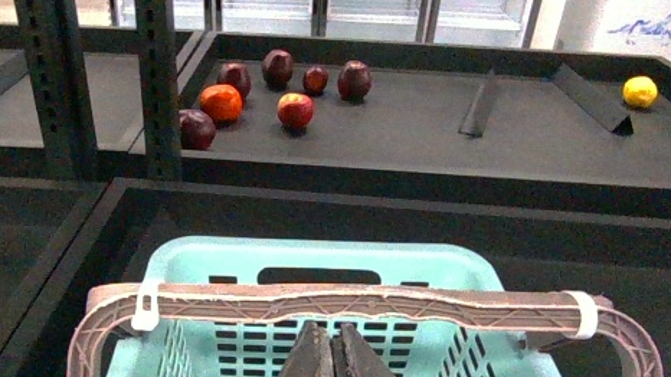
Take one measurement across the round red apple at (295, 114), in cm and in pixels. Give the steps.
True size ~ 7.5 cm
Opposite edges: (295, 94), (295, 130)
Apparent size = 130 - 94 = 36 px
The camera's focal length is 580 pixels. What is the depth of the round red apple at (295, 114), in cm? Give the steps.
Distance from the camera = focal length * true size / apparent size = 580 * 7.5 / 36 = 120.8 cm
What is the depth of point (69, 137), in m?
0.819
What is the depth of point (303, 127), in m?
1.213
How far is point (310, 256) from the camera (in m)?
0.488
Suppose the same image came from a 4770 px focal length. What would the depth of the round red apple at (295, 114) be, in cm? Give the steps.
Distance from the camera = focal length * true size / apparent size = 4770 * 7.5 / 36 = 993.8 cm
